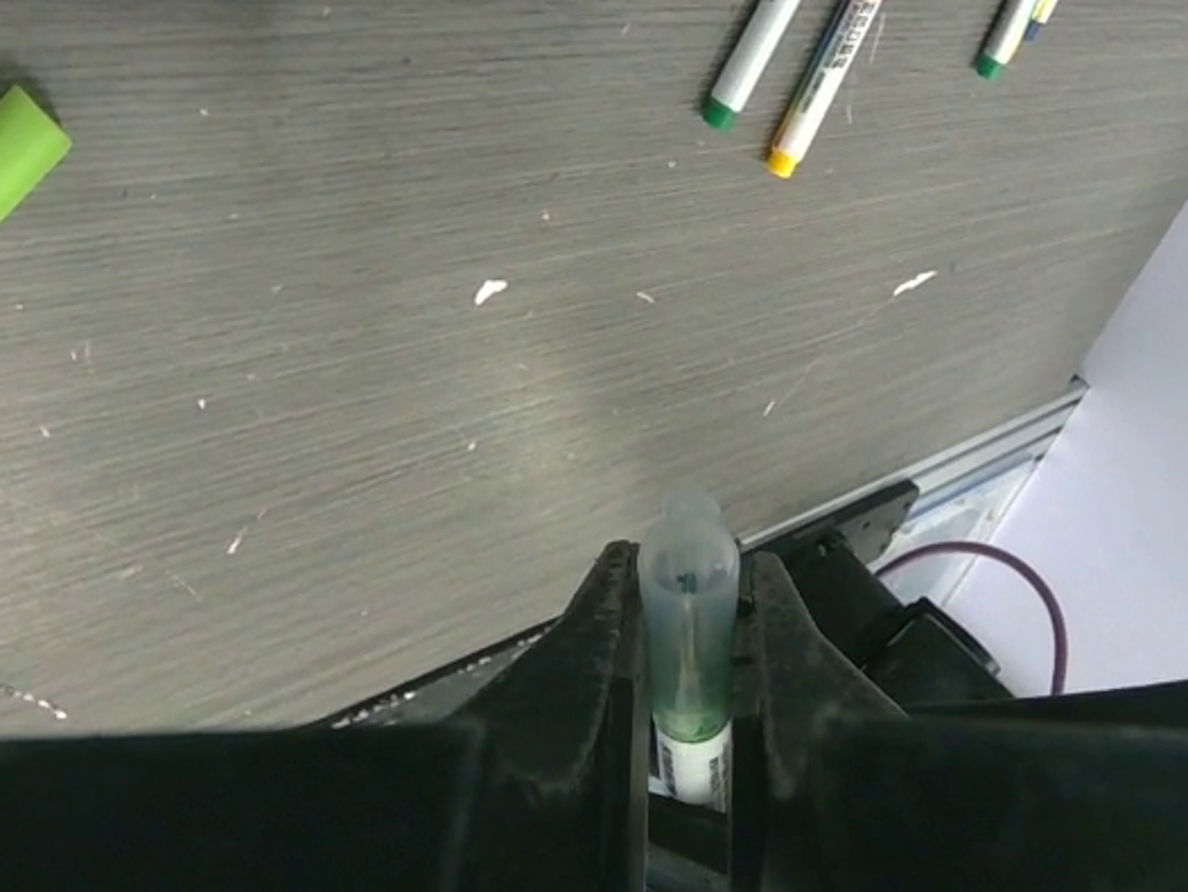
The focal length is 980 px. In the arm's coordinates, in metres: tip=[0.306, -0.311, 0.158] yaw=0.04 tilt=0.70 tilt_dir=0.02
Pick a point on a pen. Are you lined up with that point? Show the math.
Pen: pixel (737, 84)
Going straight down, the gripper lands at: (287, 155)
Error right in the image ≈ 0.124 m
Error up in the image ≈ -0.024 m (as if seen from straight overhead; perspective puts the point's pixel above the landing spot)
Image right, in the arm's axes = (cos(yaw), sin(yaw)) = (cos(0.04), sin(0.04)) = (0.999, 0.040)
Image up, in the arm's axes = (-sin(yaw), cos(yaw)) = (-0.040, 0.999)
Move = error right · image right + error up · image up = 0.124 · (0.999, 0.040) + (-0.024) · (-0.040, 0.999) = (0.125, -0.019) m
Goal = tip + move = (0.306, -0.311) + (0.125, -0.019) = (0.431, -0.330) m
Distance to move = √(0.125² + (-0.019)²) = 0.126 m
Lined up (within 0.02 m)? 0.126 ≥ 0.02, so no
